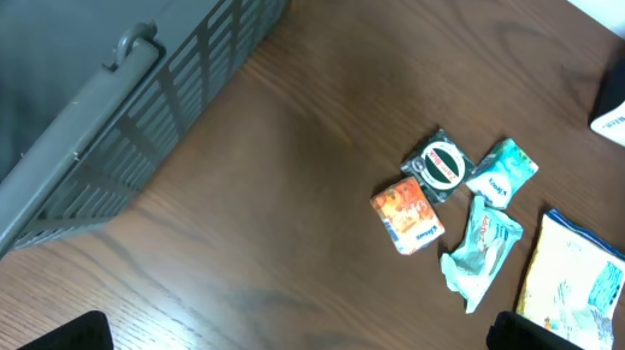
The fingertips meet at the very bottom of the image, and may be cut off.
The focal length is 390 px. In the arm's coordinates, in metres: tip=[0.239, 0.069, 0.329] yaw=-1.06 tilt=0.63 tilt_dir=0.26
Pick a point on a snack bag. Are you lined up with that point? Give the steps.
Snack bag: pixel (506, 170)
Going straight down, the gripper lands at: (241, 272)
Offset right in the picture ≈ 0.300 m
Offset up in the picture ≈ 0.117 m
Picture right, in the arm's axes = (cos(yaw), sin(yaw)) = (cos(-1.06), sin(-1.06)) = (0.489, -0.872)
Picture up, in the arm's axes = (-sin(yaw), cos(yaw)) = (0.872, 0.489)
Move = offset right · picture right + offset up · picture up = 0.300 · (0.489, -0.872) + 0.117 · (0.872, 0.489) = (0.249, -0.204) m
New position = tip + move = (0.239, 0.069) + (0.249, -0.204) = (0.488, -0.135) m
Length of the move = √(0.249² + (-0.204)²) = 0.322 m
Lined up (within 0.02 m)? 0.322 ≥ 0.02, so no
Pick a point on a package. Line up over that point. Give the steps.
Package: pixel (471, 266)
Going straight down, the gripper lands at: (241, 272)
Offset right in the picture ≈ 0.257 m
Offset up in the picture ≈ 0.007 m
Picture right, in the arm's axes = (cos(yaw), sin(yaw)) = (cos(-1.06), sin(-1.06)) = (0.489, -0.872)
Picture up, in the arm's axes = (-sin(yaw), cos(yaw)) = (0.872, 0.489)
Move = offset right · picture right + offset up · picture up = 0.257 · (0.489, -0.872) + 0.007 · (0.872, 0.489) = (0.132, -0.221) m
New position = tip + move = (0.239, 0.069) + (0.132, -0.221) = (0.371, -0.152) m
Length of the move = √(0.132² + (-0.221)²) = 0.257 m
Already lined up (within 0.02 m)? 0.257 ≥ 0.02, so no
